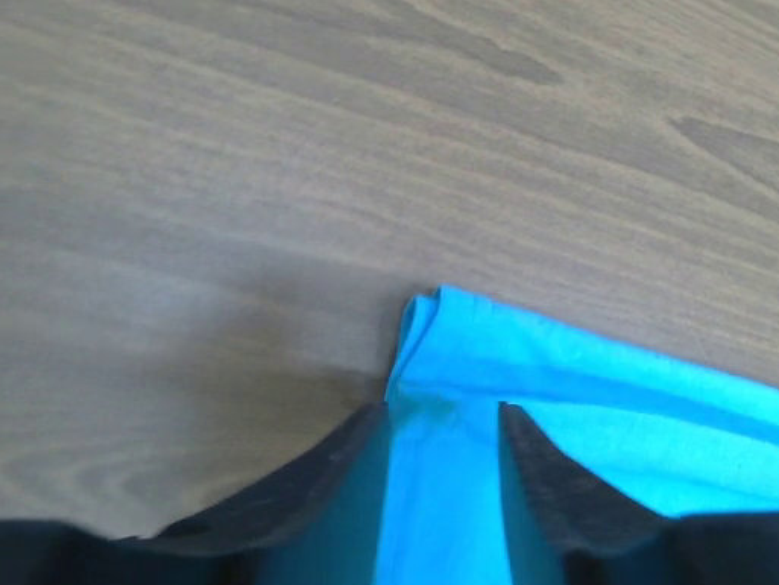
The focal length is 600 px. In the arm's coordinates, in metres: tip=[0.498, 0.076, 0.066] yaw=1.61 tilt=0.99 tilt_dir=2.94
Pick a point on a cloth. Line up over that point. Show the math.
Cloth: pixel (690, 438)
Spot straight below the gripper: (399, 407)
Gap right in the image ~ 0.114 m
Gap up in the image ~ -0.014 m
Image right, in the arm's axes = (cos(yaw), sin(yaw)) = (cos(1.61), sin(1.61)) = (-0.039, 0.999)
Image up, in the arm's axes = (-sin(yaw), cos(yaw)) = (-0.999, -0.039)
Move = gap right * image right + gap up * image up = 0.114 * (-0.039, 0.999) + (-0.014) * (-0.999, -0.039) = (0.010, 0.114) m
New position = tip + move = (0.498, 0.076) + (0.010, 0.114) = (0.508, 0.190) m
Length of the move = sqrt(0.010**2 + 0.114**2) = 0.114 m
Lined up before the move (within 0.02 m)? 0.114 >= 0.02, so no
